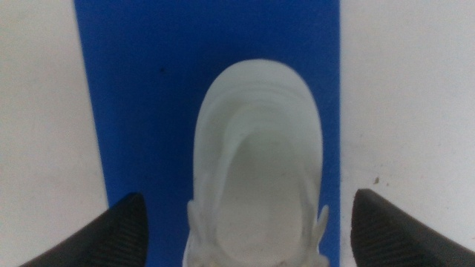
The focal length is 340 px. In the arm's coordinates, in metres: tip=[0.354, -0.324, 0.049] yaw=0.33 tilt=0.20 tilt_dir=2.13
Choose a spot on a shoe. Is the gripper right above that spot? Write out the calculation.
Shoe: at (255, 170)
Going straight down, the gripper lands at: (251, 203)
Offset right in the image ≈ 0.002 m
Offset up in the image ≈ 0.013 m
Image right, in the arm's axes = (cos(yaw), sin(yaw)) = (cos(0.33), sin(0.33)) = (0.946, 0.324)
Image up, in the arm's axes = (-sin(yaw), cos(yaw)) = (-0.324, 0.946)
Move = offset right · image right + offset up · image up = 0.002 · (0.946, 0.324) + 0.013 · (-0.324, 0.946) = (-0.002, 0.013) m
Target = tip + move = (0.354, -0.324) + (-0.002, 0.013) = (0.352, -0.311) m
Distance to move = √((-0.002)² + 0.013²) = 0.013 m
Lined up (within 0.02 m)? 0.013 < 0.02, so yes
